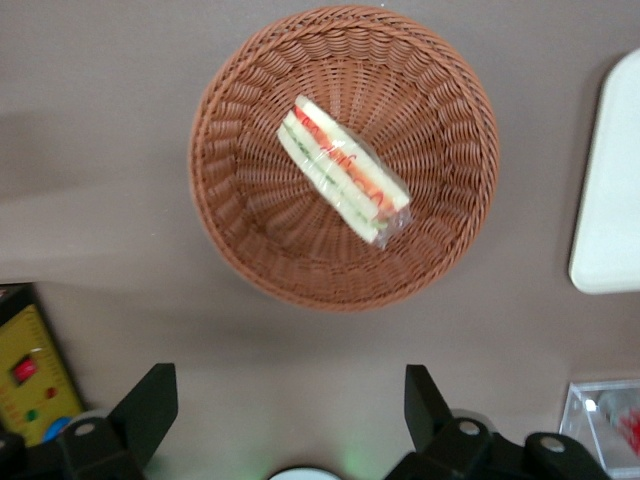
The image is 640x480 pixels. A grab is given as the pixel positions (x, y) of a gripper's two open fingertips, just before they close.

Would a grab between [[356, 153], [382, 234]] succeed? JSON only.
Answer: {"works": false, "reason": "slips"}

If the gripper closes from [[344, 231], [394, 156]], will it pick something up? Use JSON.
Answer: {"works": true}

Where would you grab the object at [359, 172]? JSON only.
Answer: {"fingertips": [[340, 220], [390, 156]]}

